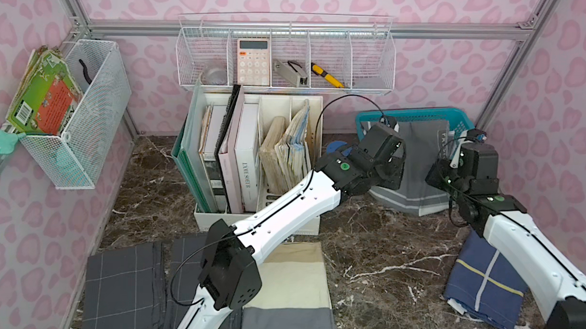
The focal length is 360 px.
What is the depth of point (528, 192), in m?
1.04
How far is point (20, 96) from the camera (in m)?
0.67
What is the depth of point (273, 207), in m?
0.56
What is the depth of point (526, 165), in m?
1.05
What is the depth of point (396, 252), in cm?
95.0
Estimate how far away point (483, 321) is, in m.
0.83
